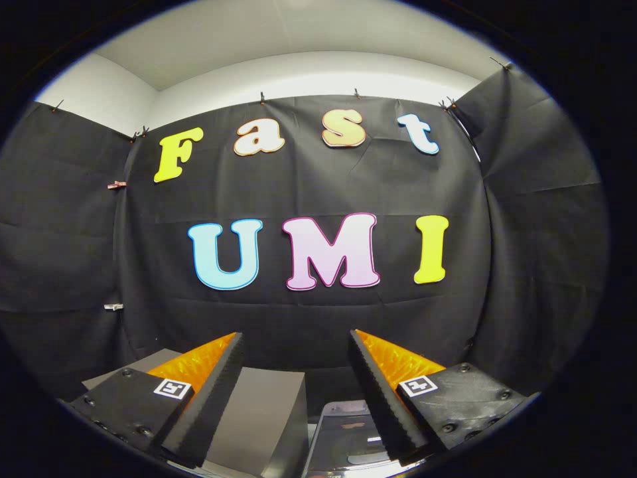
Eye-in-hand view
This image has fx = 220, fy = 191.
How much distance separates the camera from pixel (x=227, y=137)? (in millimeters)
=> I'd say 885mm.
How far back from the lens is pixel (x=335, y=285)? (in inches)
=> I'd say 32.6in.
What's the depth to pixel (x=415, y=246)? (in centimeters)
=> Depth: 83.8cm.
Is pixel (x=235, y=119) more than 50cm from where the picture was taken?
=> Yes.
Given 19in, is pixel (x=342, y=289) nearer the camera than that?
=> No.
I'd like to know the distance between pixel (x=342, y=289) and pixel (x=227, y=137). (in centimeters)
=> The distance is about 95.7cm.
